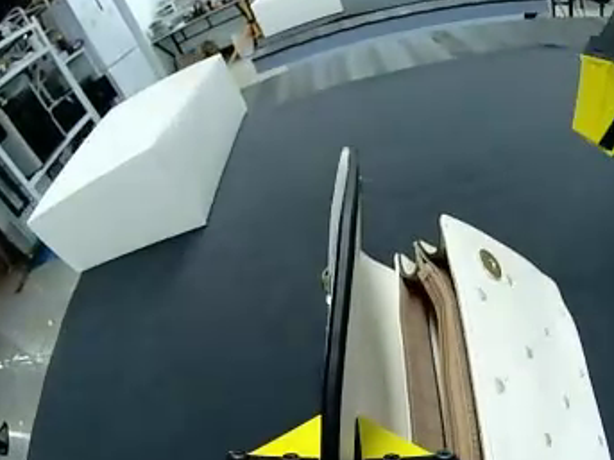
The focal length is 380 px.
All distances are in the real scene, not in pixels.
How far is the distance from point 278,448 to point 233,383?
0.263 metres

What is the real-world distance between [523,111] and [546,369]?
1.461 feet

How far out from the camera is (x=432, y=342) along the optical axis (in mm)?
162

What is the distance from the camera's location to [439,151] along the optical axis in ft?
1.522

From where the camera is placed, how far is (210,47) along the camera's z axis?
4.737 meters

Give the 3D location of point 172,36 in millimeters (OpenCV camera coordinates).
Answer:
(-1904, -2767, 4617)

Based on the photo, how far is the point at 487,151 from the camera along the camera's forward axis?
43.3 centimetres

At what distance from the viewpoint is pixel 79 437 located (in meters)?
0.350

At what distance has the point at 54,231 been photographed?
21.01 inches

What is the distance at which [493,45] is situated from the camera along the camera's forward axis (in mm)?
665

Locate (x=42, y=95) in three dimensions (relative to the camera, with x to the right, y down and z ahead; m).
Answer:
(-2.641, -1.442, 2.938)

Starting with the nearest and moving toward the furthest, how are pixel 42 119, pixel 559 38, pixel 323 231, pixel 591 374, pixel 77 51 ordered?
pixel 591 374 < pixel 323 231 < pixel 559 38 < pixel 42 119 < pixel 77 51

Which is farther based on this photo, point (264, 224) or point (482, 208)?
point (264, 224)

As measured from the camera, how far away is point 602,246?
28.2 cm

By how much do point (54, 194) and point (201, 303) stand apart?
1.151 ft

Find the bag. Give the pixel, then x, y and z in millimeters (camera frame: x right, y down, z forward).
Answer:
(541, 416), at (103, 79, 128)

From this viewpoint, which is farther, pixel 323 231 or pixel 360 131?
pixel 360 131

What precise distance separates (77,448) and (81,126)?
3.755 m
